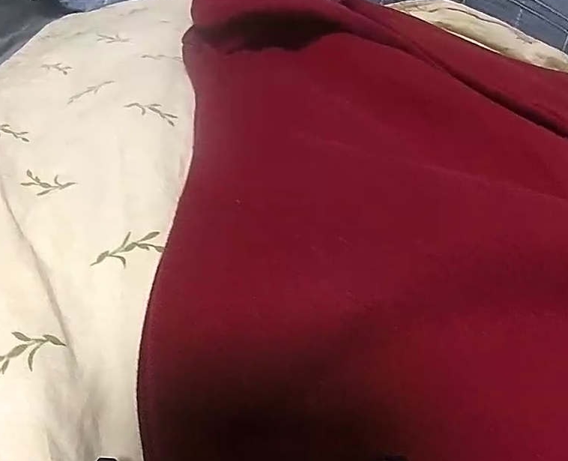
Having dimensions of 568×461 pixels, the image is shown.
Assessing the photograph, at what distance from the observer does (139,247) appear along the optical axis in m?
0.157

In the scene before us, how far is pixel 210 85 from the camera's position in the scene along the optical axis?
0.216 meters

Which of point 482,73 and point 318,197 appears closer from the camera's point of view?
point 318,197

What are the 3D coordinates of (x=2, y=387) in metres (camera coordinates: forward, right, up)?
(0.119, -0.089, -0.045)

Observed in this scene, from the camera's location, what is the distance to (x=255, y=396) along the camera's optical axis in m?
0.117

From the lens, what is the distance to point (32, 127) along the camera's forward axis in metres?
0.201

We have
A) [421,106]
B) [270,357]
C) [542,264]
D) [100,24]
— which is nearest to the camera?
[270,357]

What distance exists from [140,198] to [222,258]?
51 millimetres

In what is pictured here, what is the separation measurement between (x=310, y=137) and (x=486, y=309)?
9.7 centimetres

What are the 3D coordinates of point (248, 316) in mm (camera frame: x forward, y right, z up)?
(128, -10, -24)

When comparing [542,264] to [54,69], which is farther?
[54,69]

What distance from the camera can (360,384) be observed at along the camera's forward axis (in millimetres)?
123

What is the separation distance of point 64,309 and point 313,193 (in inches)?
3.77

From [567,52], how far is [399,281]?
1.682ft

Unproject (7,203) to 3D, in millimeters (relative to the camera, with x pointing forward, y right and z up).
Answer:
(164, -111, 17)

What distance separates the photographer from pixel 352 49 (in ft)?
0.793

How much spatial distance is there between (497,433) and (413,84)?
0.176 metres

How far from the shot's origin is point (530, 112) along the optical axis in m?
0.265

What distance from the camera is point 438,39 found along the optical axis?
29.3 cm

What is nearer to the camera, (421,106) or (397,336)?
(397,336)

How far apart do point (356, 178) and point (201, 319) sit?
3.31 inches

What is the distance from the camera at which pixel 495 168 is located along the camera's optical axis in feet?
0.668

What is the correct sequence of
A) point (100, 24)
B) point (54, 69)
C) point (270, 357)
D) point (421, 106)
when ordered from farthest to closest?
point (100, 24) > point (54, 69) > point (421, 106) > point (270, 357)
